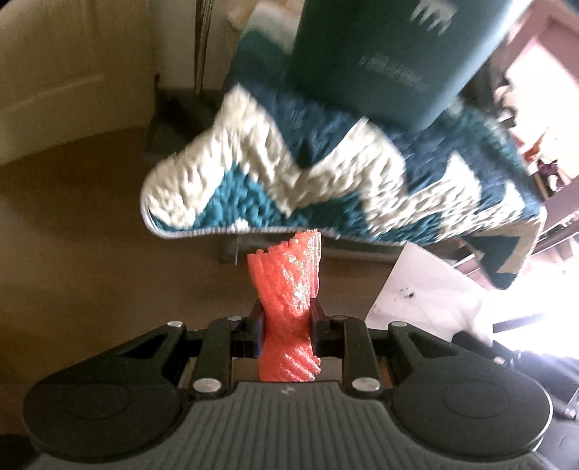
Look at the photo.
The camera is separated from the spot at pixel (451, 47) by 17.1 cm.
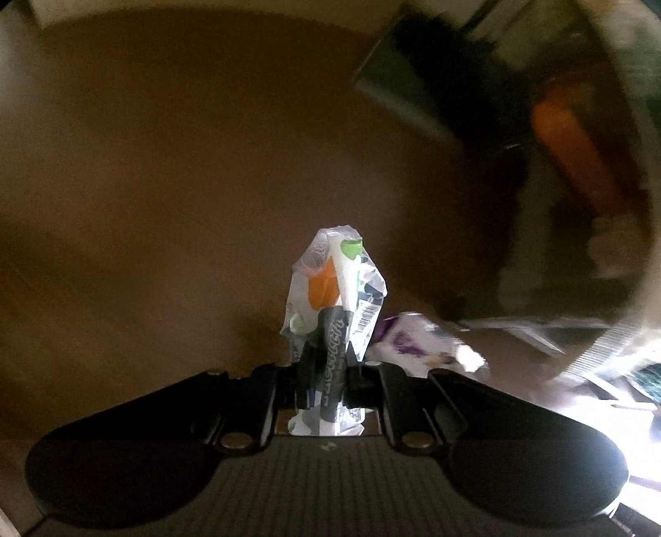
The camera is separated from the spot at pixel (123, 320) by 28.1 cm.
